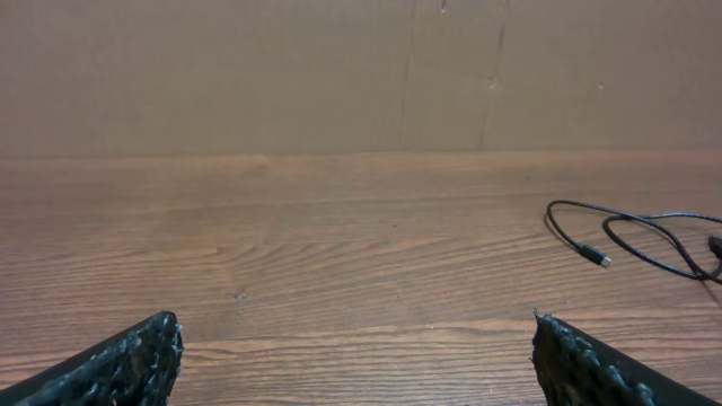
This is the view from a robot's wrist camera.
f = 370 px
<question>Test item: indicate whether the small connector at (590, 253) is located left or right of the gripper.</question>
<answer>Right</answer>
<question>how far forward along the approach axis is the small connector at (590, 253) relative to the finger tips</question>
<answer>Around 10.2 in</answer>
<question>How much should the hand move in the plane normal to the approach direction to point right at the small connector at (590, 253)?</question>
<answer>Right 9.7 in, down 5.8 in</answer>
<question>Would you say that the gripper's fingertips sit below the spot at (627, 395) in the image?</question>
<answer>No</answer>
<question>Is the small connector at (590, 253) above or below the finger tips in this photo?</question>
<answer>Above</answer>
